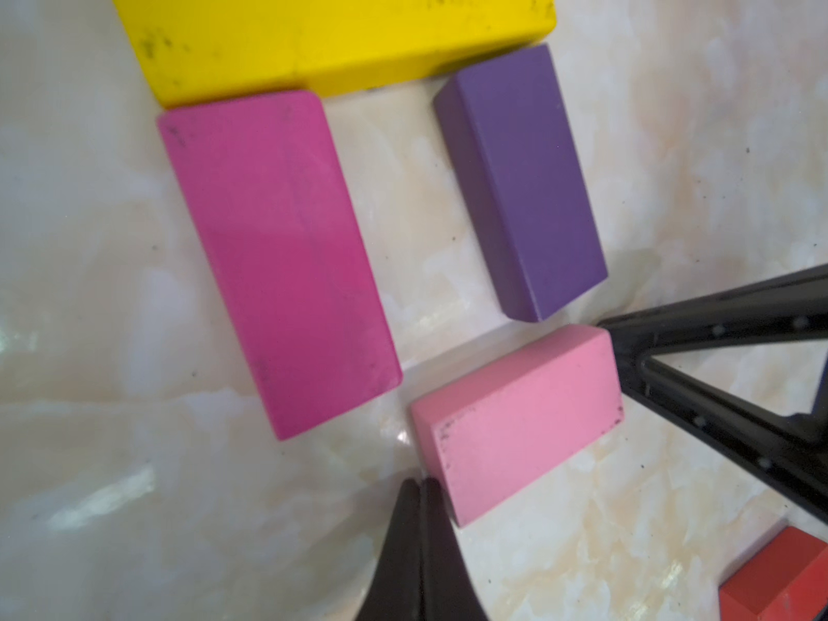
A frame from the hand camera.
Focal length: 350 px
(1) What is the up/down distance the TCP must travel in the tool frame to align with the purple block near (500, 104)?
Solution: up 90 mm
(2) What planar nudge makes the fingers point straight at the red block near (779, 587)?
Solution: right 159 mm; down 88 mm
(3) In the wrist-mounted camera's picture, how far above or below the tool's aim does the pink block near (251, 151) appear?
Solution: up 82 mm
(4) Would the hand remain short of the purple block near (500, 104) following a 13 mm forward move along its axis? Reply YES or NO.
Solution: YES
(5) Give the lateral move that would center the gripper on the pink block near (251, 151).
Solution: left 31 mm
